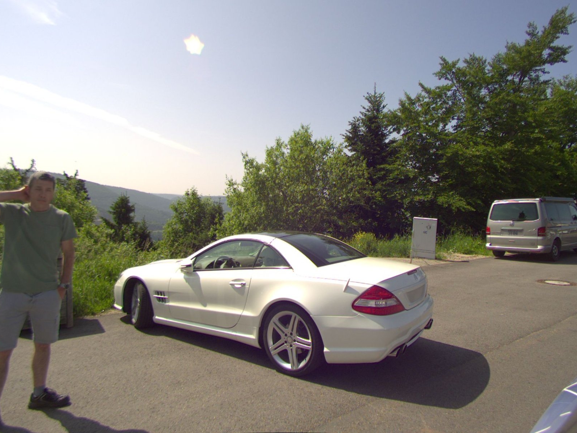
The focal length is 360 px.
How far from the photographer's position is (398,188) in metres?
17.2

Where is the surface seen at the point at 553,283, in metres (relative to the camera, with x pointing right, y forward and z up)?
(5.52, 7.51, -1.35)

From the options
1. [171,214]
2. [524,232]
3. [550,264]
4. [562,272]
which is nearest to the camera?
[562,272]

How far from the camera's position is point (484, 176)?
1497cm

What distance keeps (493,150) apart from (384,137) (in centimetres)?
558

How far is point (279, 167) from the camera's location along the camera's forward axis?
18.5 m

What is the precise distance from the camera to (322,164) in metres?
16.1

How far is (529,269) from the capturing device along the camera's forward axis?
951 centimetres

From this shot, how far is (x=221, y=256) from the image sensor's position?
188 inches

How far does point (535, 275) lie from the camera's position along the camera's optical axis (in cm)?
857

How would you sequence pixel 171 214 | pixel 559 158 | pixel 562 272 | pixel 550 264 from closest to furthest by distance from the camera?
pixel 562 272
pixel 550 264
pixel 559 158
pixel 171 214

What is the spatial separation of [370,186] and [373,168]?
906 mm

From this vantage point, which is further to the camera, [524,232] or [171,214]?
[171,214]

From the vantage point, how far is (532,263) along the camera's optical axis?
34.7 feet

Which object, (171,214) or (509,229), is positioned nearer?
(509,229)

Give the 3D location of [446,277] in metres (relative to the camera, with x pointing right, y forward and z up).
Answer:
(3.76, 8.56, -1.39)

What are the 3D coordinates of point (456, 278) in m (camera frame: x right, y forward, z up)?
(3.95, 8.47, -1.39)

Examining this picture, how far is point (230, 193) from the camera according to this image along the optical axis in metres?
19.4

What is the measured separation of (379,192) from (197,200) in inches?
651

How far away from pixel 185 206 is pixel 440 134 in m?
20.3

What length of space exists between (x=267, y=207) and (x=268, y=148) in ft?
9.02

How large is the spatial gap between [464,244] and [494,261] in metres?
2.83

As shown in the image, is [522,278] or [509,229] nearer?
[522,278]
